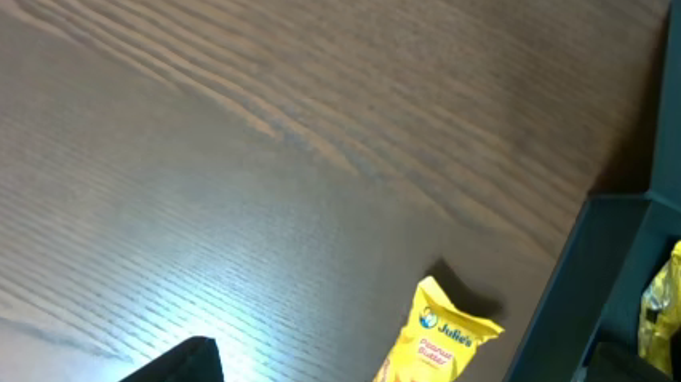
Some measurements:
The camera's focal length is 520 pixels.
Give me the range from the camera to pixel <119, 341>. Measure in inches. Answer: 14.8 inches
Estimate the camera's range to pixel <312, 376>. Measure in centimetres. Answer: 36.8 centimetres
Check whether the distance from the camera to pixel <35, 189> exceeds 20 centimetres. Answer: yep
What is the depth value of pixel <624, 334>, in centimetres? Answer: 35.4 centimetres
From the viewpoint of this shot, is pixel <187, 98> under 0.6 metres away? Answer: yep
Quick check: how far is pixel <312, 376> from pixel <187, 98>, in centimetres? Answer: 21.3 centimetres
